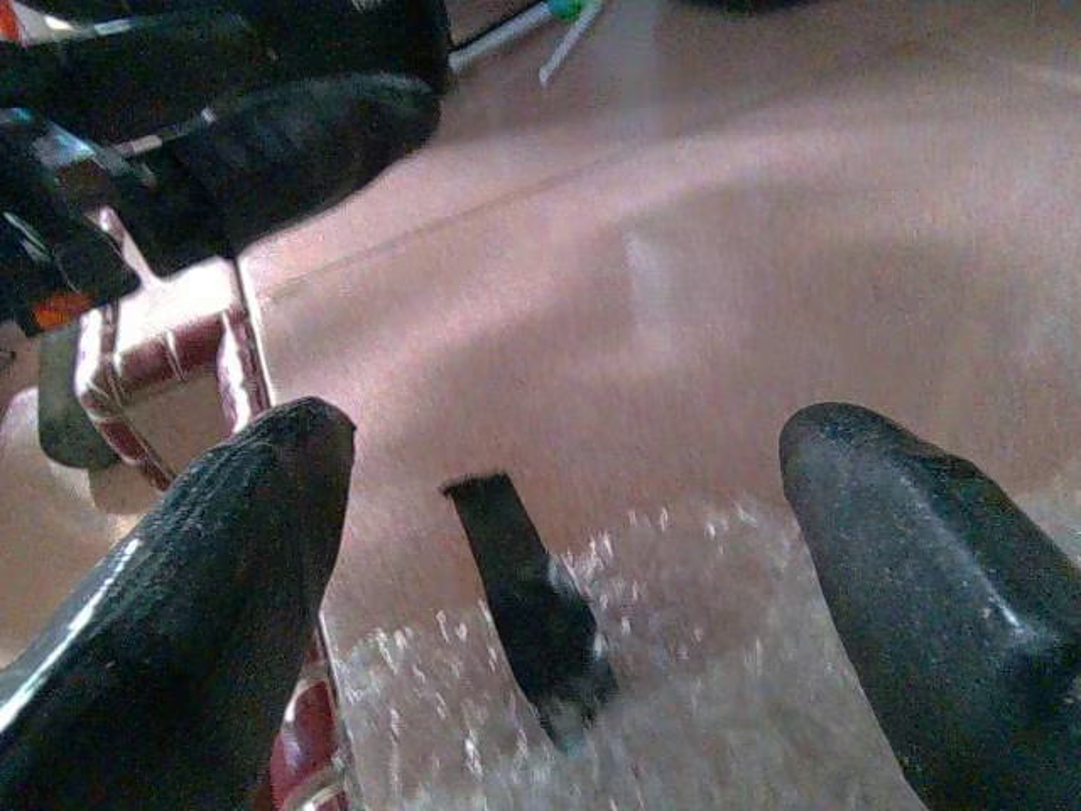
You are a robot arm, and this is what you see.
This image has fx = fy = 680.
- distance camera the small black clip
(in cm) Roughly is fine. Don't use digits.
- thirteen centimetres
